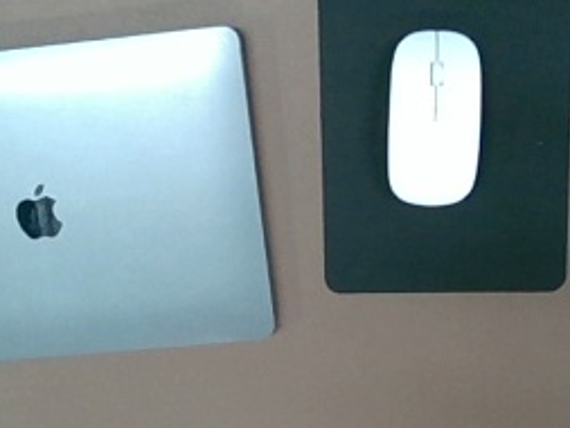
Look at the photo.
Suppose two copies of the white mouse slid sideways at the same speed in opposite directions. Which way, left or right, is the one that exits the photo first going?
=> right
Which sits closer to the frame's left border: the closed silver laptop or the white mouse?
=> the closed silver laptop
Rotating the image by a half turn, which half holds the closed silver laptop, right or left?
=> right
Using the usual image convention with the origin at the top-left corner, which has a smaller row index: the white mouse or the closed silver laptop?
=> the white mouse
